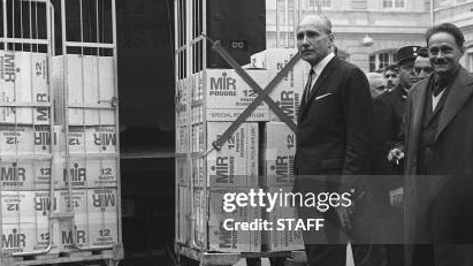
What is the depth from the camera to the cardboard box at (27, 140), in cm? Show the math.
Opposite edges: (0, 142), (52, 142)
True span parallel to the image plane ≈ 34.3 cm
Span in pixels = 52 − 0 = 52 px
Focal length ≈ 1110 px
Distance from the camera = focal length × true span ÷ span in pixels = 1110 × 34.3 ÷ 52 = 732.2 cm
